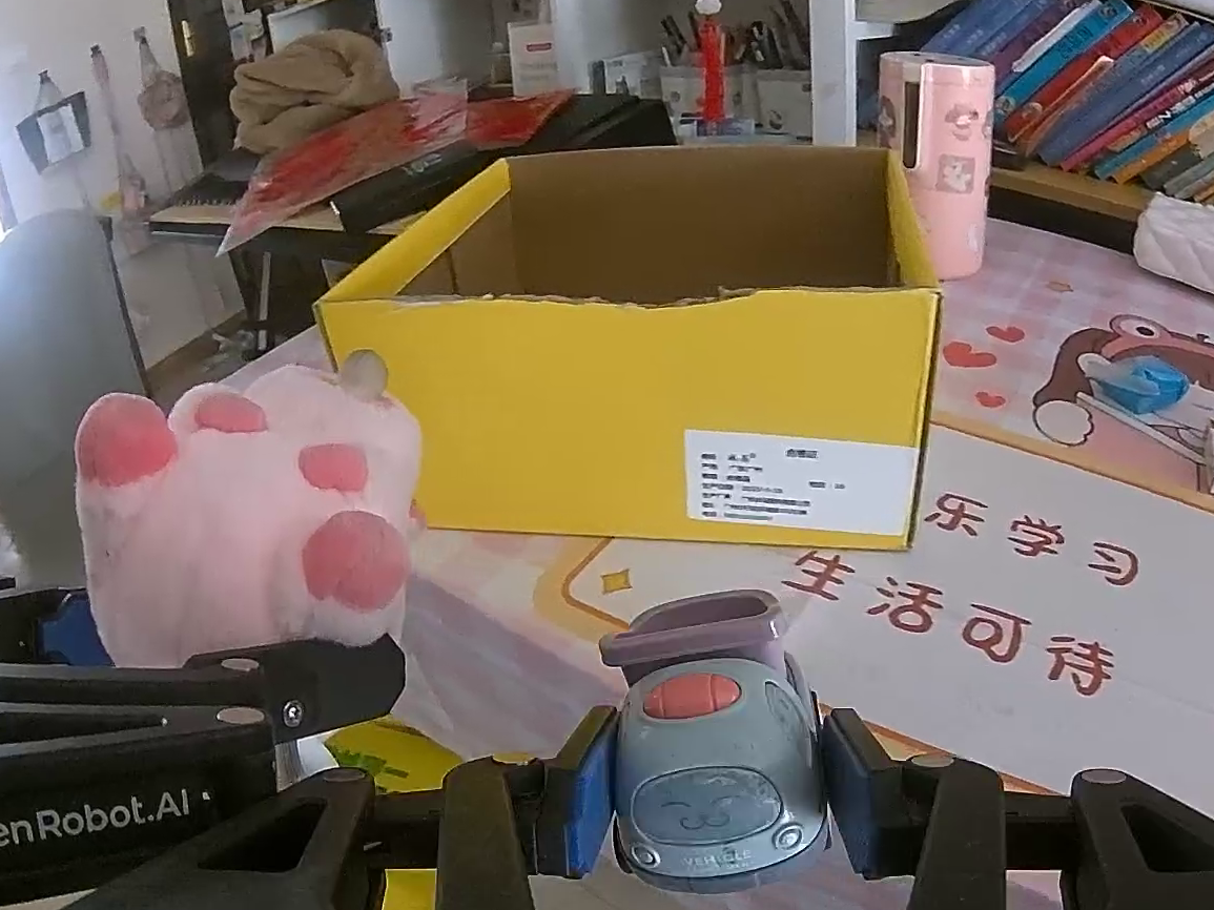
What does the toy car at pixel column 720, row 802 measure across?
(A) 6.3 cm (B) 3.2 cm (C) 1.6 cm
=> (B)
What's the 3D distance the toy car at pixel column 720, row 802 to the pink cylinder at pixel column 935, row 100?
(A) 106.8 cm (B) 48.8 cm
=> (B)
